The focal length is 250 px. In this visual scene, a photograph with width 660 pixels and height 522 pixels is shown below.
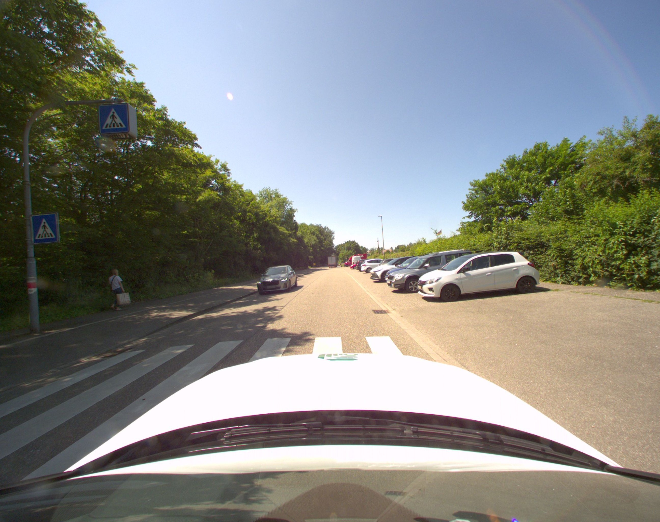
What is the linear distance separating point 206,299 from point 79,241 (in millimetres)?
5190

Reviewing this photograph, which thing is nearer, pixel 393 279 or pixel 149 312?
pixel 149 312

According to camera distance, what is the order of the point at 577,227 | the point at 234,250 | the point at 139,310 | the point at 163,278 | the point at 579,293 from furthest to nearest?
the point at 234,250, the point at 163,278, the point at 139,310, the point at 577,227, the point at 579,293

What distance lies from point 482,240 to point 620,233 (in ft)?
23.2

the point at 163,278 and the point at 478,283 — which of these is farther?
the point at 163,278

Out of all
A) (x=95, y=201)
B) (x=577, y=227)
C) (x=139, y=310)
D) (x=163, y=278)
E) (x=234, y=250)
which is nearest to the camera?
(x=577, y=227)

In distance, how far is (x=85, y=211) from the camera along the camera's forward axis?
11640 mm

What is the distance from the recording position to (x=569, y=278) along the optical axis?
28.4 feet

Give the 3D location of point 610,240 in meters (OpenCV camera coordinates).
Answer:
(7.92, -0.53, 7.09)

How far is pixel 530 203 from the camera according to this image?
775 inches

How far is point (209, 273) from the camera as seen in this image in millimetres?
19659

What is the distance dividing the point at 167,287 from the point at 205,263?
8180 mm

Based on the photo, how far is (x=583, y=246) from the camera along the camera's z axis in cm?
807

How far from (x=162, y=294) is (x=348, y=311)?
1130cm

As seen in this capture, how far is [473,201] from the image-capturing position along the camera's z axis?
70.3 feet

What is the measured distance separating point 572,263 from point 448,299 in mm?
4685

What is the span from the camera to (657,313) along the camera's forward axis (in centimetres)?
472

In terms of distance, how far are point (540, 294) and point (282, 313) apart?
786 centimetres

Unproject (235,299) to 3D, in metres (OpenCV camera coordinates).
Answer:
(-4.95, 1.95, 12.32)

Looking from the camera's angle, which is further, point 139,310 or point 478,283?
point 139,310

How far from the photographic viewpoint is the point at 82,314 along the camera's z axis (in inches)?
350

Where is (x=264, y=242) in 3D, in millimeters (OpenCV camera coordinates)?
(-10135, -2364, 35465)

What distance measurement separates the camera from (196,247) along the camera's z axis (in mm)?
21461
